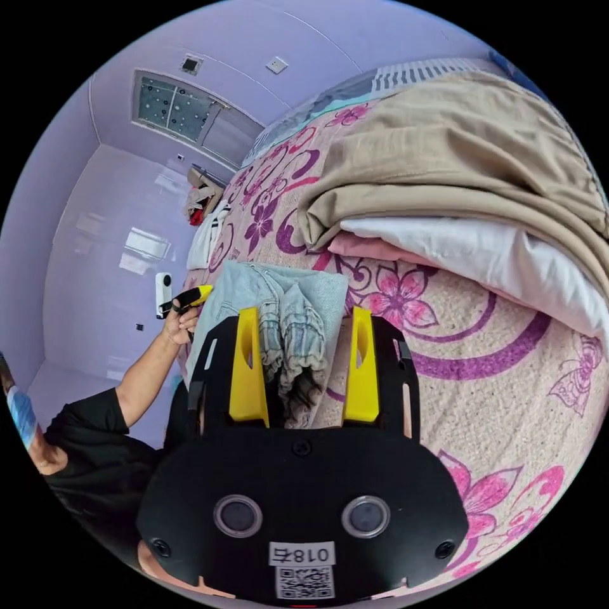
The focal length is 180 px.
> Estimate depth: the spot at pixel column 389, row 209. Roughly is fine. Reply in plain English.
Depth: 0.11 metres.
> how much deeper in the frame is the spot at pixel column 442, row 407 than the spot at pixel column 375, row 396
Roughly is fine. Reply in plain English.
The spot at pixel column 442, row 407 is 0.04 metres farther back.
> Which of the spot at pixel column 231, row 405 and the spot at pixel column 263, row 234 is the camera farther from? Reply in plain English.
I'd go with the spot at pixel column 263, row 234.
> depth from camera for the spot at pixel column 301, row 221
Roughly is fine. Reply in plain English.
It's about 0.21 metres away.
> Estimate how far from the lens the spot at pixel column 283, row 437 is. Roughly is fine. Reply in plain English.
Maybe 0.05 metres.
> Next, the distance between the spot at pixel column 442, row 407 and the spot at pixel column 375, row 396. Roughly is fine. Reply in plain English.
0.10 metres
> The spot at pixel column 389, row 209 from the spot at pixel column 231, row 405, distance? Roughly is fine. Reply in plain English.
About 0.15 metres apart.
